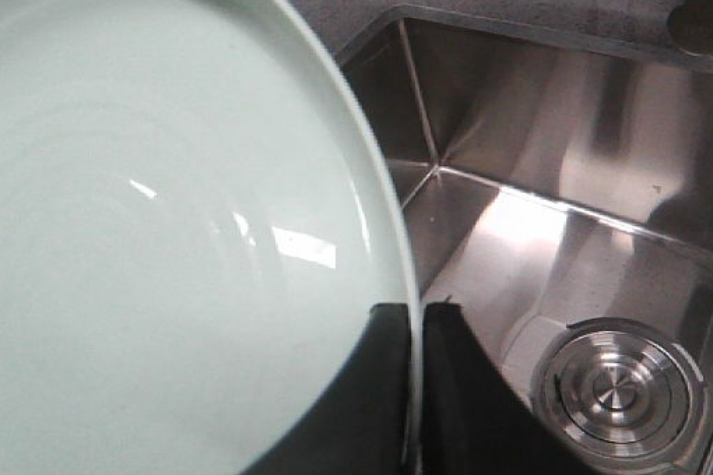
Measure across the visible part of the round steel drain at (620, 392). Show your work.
Physical size: about 12.7 cm
Edges: (563, 338), (684, 452)
Size in pixels = sqrt((684 - 563)^2 + (452 - 338)^2) = 166 px
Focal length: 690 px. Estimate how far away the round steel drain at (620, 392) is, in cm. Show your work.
Depth = focal length * physical size / size in pixels = 690 * 12.7 / 166 = 52.8 cm
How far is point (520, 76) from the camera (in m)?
0.63
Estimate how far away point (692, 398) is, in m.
0.55
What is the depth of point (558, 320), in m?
0.62
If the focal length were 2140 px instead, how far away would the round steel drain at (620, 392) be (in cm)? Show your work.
Depth = focal length * physical size / size in pixels = 2140 * 12.7 / 166 = 163.7 cm
